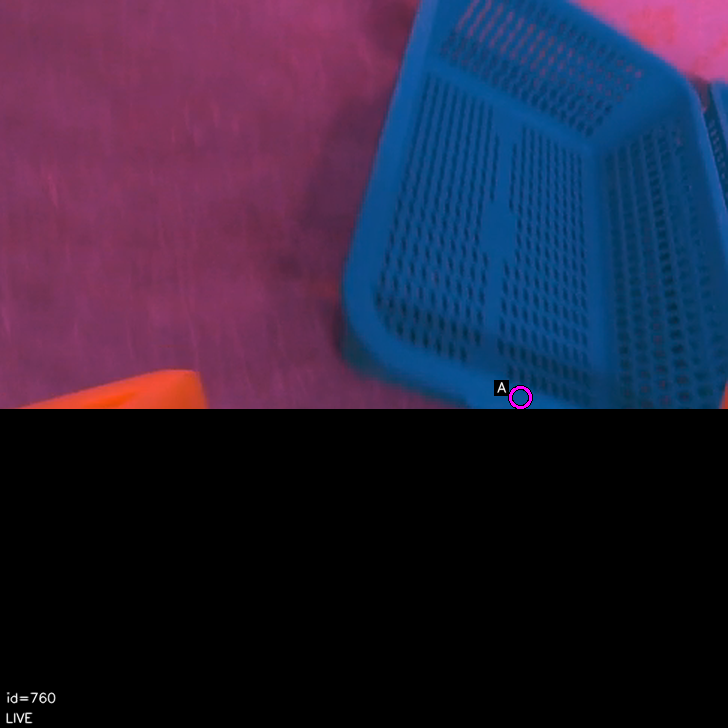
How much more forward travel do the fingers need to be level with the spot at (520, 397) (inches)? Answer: around 4.6in
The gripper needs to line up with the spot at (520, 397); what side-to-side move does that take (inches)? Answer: 1.0in to the right
